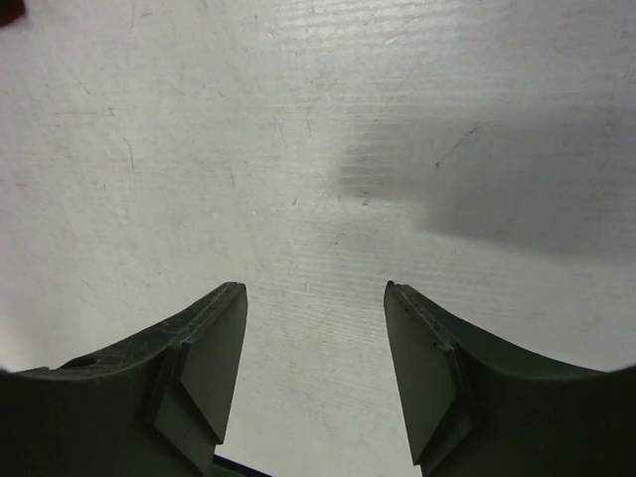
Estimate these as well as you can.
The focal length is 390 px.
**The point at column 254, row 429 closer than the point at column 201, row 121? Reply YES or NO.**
NO

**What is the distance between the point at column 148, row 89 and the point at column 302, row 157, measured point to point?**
Somewhere around 8.8 centimeters.

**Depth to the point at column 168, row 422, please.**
It's roughly 7.4 centimeters from the lens.

